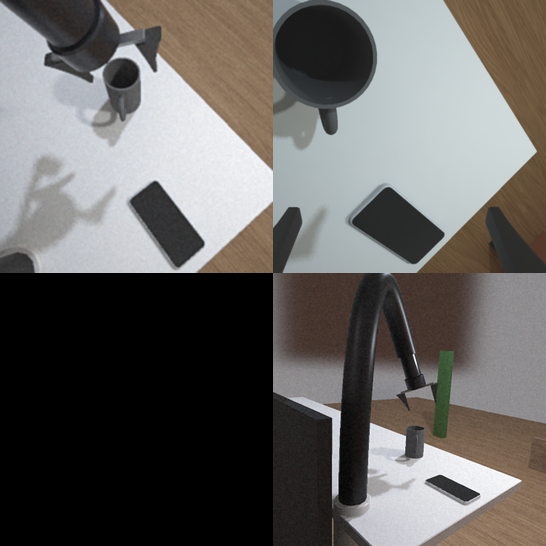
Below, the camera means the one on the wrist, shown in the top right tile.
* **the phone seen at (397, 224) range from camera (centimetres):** 40.3
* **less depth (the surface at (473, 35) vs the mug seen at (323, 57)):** mug seen at (323, 57)
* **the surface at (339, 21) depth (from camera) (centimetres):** 25.4
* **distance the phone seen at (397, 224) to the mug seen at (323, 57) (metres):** 0.248
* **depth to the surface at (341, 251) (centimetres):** 39.2
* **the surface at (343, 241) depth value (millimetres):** 387
